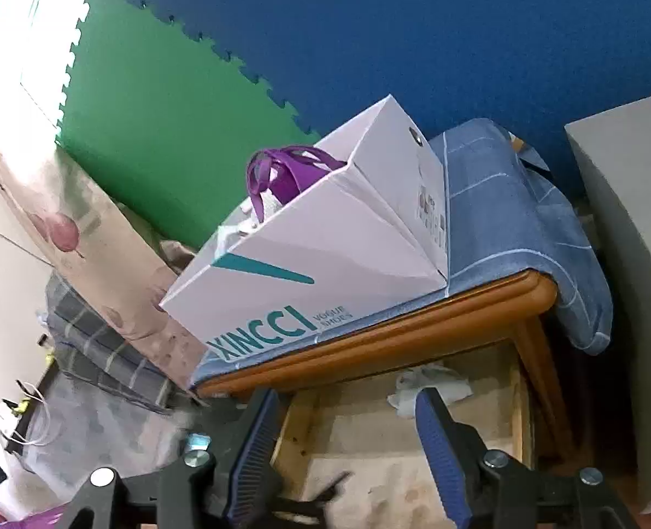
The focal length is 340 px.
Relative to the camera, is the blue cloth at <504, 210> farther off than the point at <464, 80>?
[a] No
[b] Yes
a
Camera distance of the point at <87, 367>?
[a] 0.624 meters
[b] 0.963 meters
b
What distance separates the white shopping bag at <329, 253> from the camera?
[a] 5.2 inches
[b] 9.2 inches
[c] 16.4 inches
b
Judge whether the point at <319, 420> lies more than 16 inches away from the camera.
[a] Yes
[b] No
a
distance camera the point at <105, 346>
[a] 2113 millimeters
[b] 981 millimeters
b
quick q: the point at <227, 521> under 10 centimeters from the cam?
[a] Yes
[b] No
a
